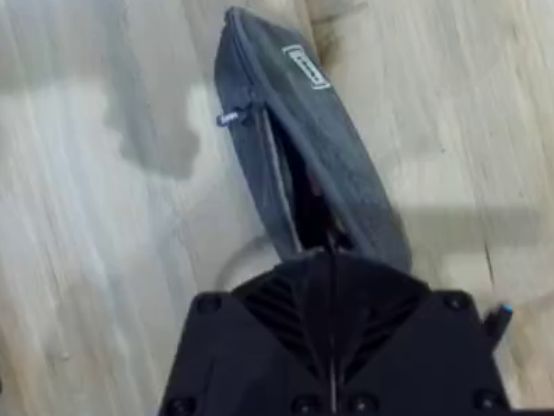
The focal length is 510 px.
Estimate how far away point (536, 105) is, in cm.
38.3
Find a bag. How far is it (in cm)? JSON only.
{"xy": [309, 169], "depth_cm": 30.2}
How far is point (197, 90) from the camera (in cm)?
39.7
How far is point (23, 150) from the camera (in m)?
0.408
